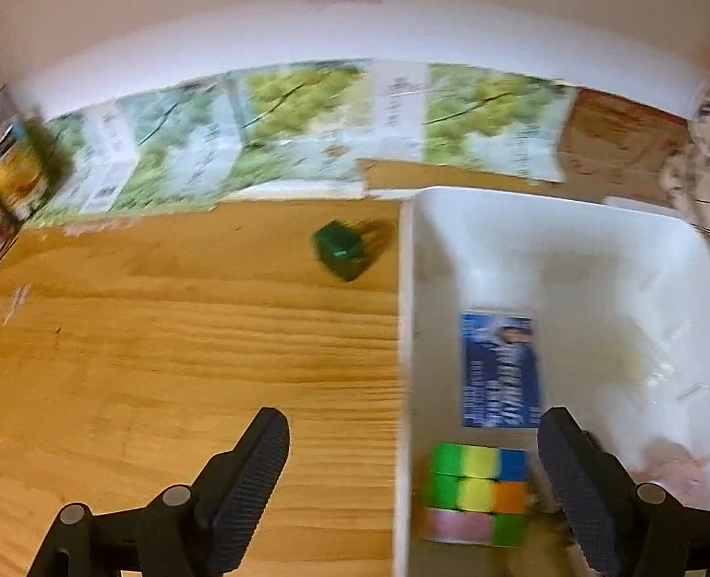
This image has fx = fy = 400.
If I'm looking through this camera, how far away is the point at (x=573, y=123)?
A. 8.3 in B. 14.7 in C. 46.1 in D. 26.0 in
B
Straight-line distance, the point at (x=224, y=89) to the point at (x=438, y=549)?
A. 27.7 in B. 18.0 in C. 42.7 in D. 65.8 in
B
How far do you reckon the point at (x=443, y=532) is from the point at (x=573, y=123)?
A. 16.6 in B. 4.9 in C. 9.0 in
A
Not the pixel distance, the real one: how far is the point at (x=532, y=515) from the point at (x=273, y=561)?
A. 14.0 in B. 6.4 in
B
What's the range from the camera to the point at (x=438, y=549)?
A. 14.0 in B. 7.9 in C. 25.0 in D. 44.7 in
B
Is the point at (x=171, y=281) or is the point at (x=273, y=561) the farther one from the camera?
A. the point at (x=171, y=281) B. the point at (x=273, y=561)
A
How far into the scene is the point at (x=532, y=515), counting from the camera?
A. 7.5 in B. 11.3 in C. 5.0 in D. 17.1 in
A
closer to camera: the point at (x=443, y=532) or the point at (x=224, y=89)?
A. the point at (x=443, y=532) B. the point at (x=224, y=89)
A
